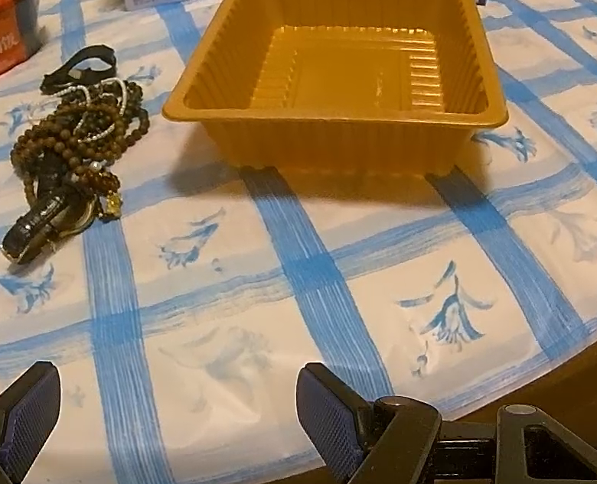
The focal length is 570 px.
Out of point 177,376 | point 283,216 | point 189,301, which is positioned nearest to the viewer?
point 177,376

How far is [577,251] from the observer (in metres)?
0.33

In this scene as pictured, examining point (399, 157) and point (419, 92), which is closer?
point (399, 157)

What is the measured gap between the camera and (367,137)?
350 mm

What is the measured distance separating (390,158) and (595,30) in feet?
1.16

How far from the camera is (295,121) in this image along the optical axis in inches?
13.47

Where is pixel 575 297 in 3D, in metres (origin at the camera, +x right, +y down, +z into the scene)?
(0.162, 0.031, 0.303)

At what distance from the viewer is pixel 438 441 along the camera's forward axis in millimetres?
87

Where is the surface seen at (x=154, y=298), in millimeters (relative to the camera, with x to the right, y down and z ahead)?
(-82, 33, 319)

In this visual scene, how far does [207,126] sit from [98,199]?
9.3 cm

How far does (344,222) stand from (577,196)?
0.17 m

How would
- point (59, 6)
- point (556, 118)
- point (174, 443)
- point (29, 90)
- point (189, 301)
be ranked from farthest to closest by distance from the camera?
point (59, 6)
point (29, 90)
point (556, 118)
point (189, 301)
point (174, 443)

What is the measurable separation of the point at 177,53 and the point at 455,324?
0.38m

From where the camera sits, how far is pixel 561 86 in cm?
45.1

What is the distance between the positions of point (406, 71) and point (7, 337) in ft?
1.21

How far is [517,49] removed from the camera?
1.624 feet

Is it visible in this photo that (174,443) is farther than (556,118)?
No

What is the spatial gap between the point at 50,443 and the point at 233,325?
115 millimetres

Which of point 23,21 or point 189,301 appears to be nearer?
point 189,301

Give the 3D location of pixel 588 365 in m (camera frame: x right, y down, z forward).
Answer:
(0.166, 0.067, 0.288)

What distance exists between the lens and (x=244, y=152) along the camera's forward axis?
38.4 centimetres

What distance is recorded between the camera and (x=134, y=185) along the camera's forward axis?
39.2 cm

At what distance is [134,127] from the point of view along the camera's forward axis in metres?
0.45
